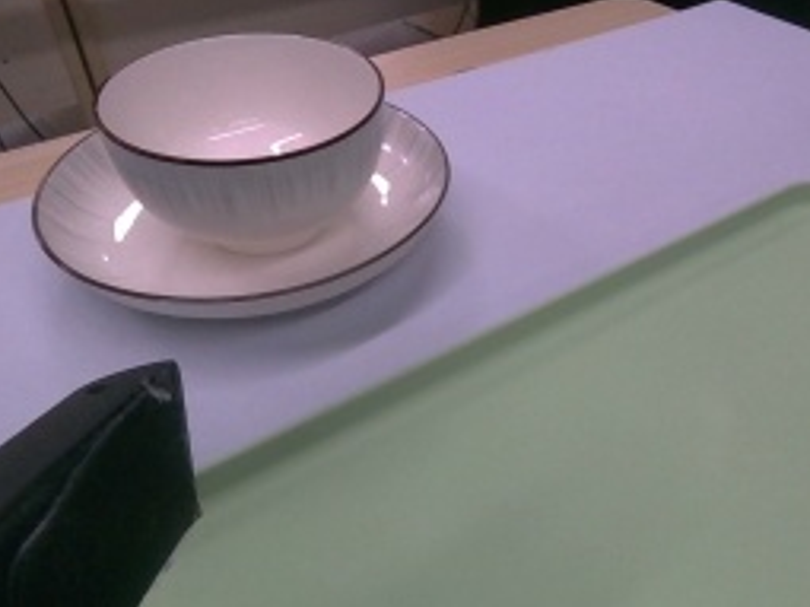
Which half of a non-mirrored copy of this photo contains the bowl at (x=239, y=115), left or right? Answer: Left
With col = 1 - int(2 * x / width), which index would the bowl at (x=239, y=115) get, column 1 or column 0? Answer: Column 1
